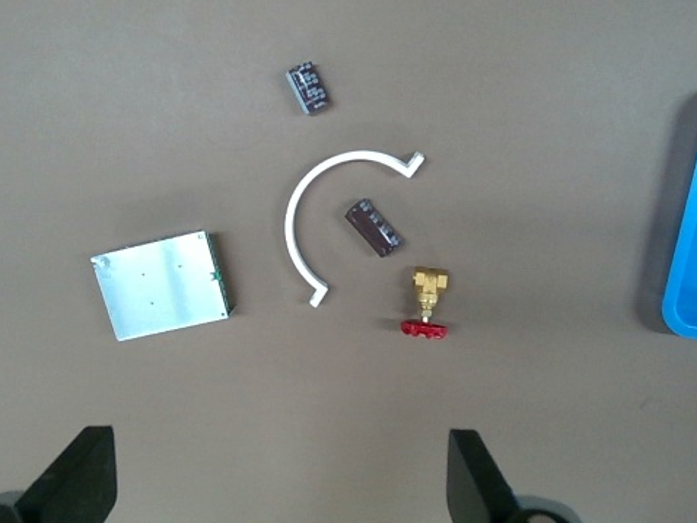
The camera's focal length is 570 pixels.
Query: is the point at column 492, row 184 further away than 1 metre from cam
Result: no
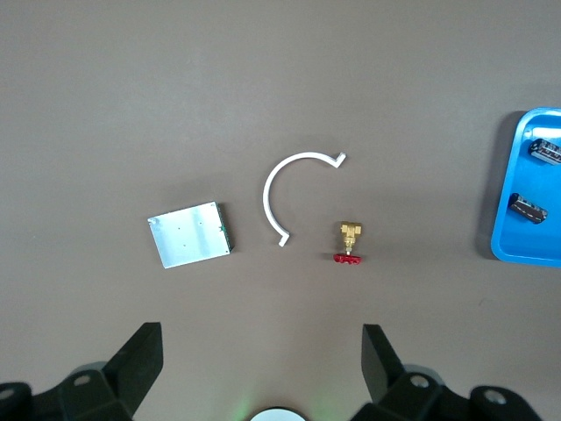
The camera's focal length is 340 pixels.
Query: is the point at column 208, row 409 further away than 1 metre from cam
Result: no
